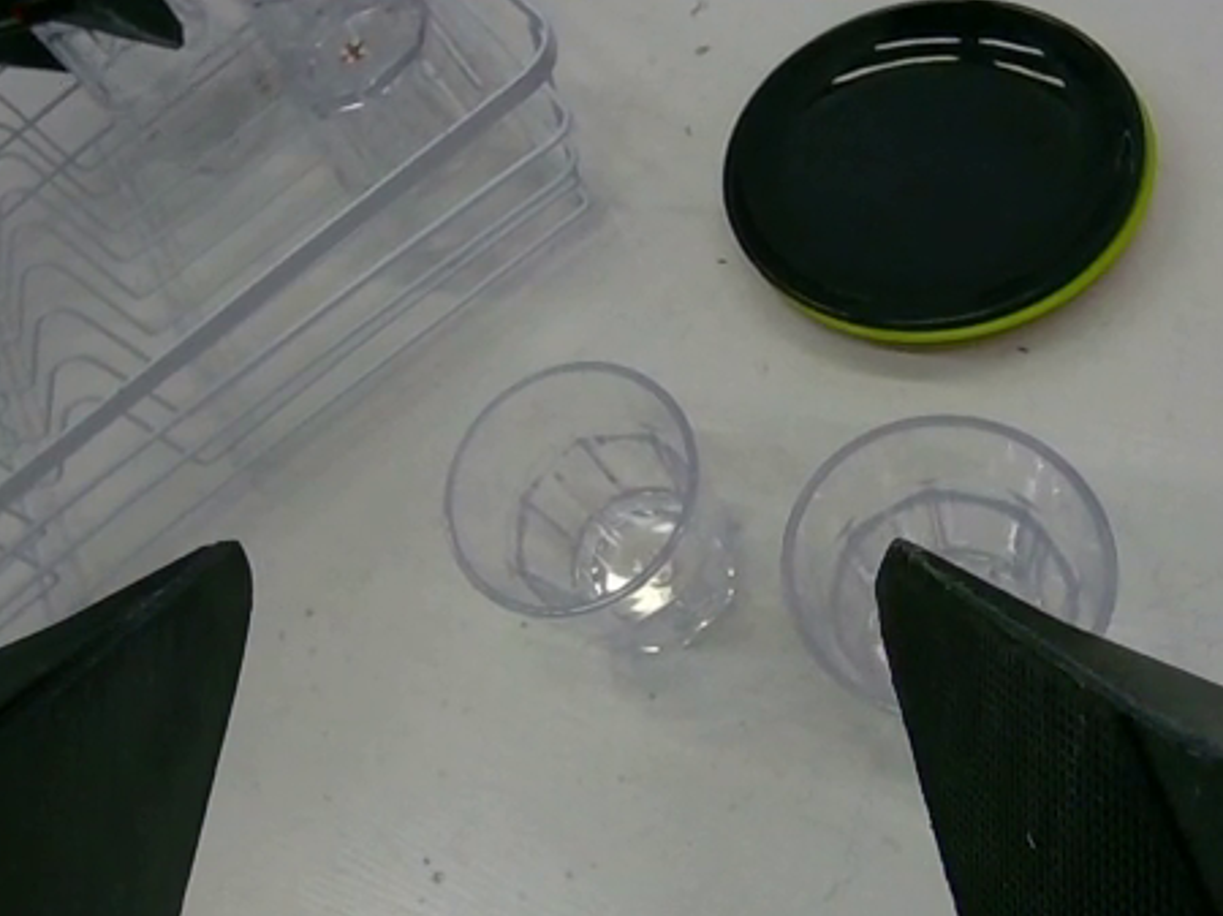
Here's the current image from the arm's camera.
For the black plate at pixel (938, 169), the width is 15.0 cm.
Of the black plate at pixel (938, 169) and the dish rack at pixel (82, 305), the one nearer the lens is the black plate.
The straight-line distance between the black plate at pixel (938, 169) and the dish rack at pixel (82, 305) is 45.1 cm.
